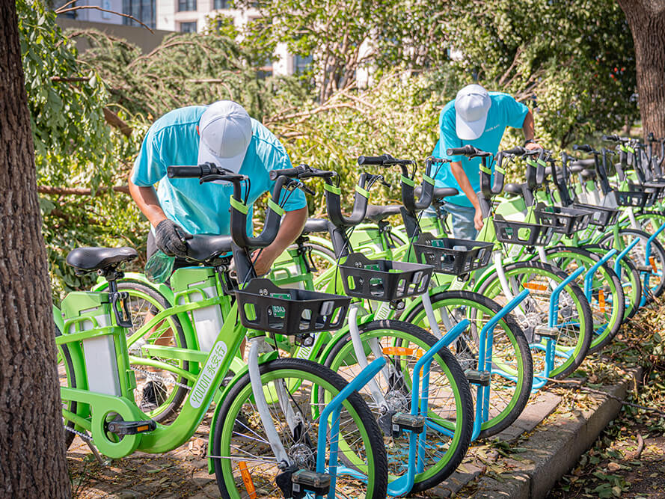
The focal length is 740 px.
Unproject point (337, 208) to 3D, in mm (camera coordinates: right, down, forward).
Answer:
(23, -181, 3238)

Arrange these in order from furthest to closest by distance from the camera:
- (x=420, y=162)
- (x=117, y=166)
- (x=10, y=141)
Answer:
(x=420, y=162)
(x=117, y=166)
(x=10, y=141)

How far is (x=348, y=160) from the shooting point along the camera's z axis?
8078 millimetres

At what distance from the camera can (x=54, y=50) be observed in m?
5.28

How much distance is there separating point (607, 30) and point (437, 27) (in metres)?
3.42

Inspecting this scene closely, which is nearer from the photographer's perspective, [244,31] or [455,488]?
[455,488]

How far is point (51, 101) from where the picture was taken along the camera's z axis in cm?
518

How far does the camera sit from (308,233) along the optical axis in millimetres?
4484

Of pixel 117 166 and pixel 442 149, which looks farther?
pixel 117 166

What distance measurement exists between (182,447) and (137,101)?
584 centimetres

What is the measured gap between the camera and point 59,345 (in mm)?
3302

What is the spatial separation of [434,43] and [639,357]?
10119 mm

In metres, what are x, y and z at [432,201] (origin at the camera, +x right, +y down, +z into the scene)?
(0.60, -0.29, 4.44)

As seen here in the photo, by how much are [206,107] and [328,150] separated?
4324 mm

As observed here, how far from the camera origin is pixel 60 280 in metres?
6.19

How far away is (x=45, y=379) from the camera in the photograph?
8.32 ft

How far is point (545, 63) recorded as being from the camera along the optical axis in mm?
13627

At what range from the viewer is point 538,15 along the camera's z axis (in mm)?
13557

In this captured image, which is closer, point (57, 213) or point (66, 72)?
point (66, 72)

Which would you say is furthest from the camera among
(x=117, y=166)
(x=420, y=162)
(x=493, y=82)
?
(x=493, y=82)

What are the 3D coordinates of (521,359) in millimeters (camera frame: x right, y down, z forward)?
(929, 542, 3637)

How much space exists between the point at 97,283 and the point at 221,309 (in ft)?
3.93

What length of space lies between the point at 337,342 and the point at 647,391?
2842 mm
